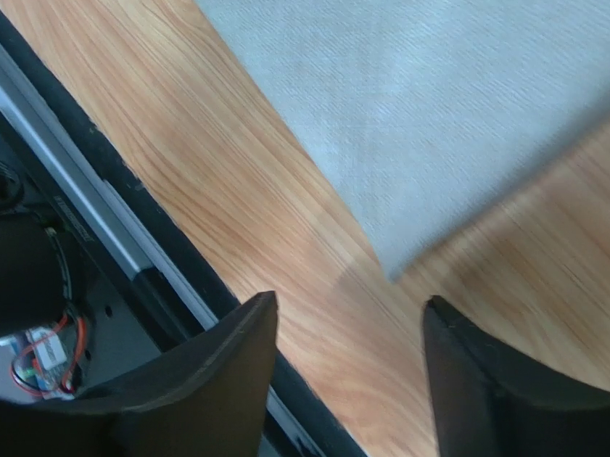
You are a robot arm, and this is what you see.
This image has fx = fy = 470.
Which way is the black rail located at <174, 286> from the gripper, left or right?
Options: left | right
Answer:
left
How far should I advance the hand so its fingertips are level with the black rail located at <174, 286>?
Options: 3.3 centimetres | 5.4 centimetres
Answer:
5.4 centimetres
